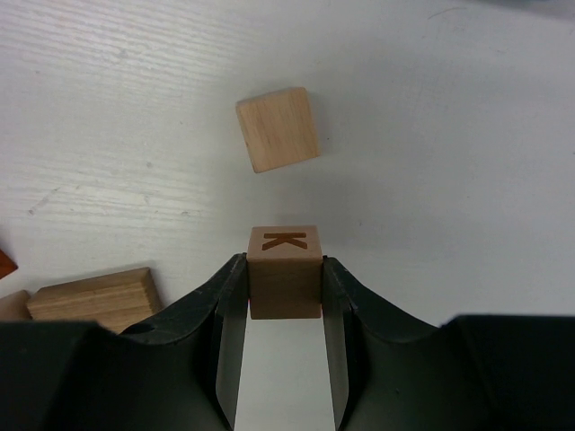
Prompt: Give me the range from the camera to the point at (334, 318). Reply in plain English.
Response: Approximately 10.3 cm.

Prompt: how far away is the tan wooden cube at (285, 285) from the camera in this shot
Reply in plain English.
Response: Estimated at 13.9 cm.

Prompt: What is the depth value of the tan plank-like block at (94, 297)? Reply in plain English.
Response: 17.8 cm from the camera.

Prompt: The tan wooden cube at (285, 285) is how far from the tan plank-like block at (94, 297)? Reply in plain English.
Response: About 10.5 cm, straight-line.

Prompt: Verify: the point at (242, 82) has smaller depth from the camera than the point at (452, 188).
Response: Yep.

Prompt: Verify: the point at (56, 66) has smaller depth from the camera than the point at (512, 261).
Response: Yep.

